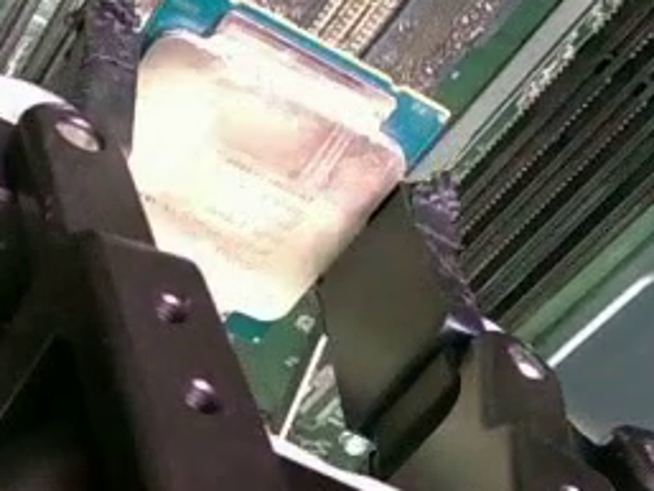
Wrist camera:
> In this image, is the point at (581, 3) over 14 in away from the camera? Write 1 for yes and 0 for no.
0
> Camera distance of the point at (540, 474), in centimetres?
Around 9.9 cm
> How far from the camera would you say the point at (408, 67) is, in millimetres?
Around 206 mm
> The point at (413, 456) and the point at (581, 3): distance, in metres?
Around 0.116 m
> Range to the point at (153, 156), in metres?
Around 0.142 m
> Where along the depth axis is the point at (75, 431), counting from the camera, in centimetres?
Around 7.8 cm
